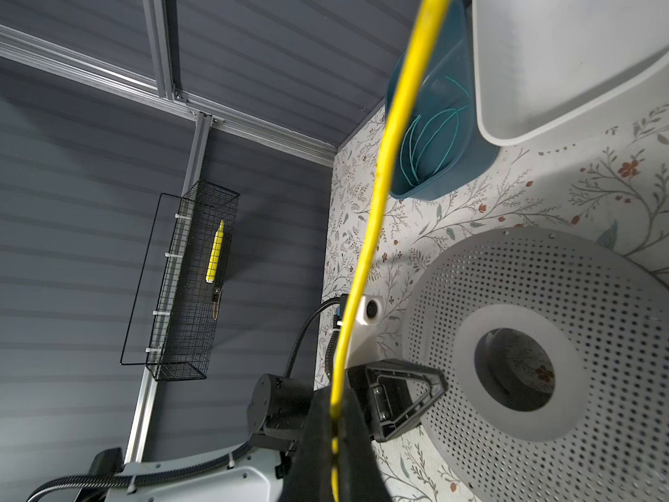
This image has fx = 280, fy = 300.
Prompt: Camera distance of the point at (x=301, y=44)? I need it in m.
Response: Roughly 0.554 metres

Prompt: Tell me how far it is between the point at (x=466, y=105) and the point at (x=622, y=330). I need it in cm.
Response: Roughly 33.0 centimetres

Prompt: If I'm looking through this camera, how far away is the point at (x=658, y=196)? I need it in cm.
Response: Roughly 21.3 centimetres

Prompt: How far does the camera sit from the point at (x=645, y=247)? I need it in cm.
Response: Roughly 21.6 centimetres

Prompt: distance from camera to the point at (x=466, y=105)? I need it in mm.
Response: Roughly 397 millimetres

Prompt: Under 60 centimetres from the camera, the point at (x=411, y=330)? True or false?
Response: True

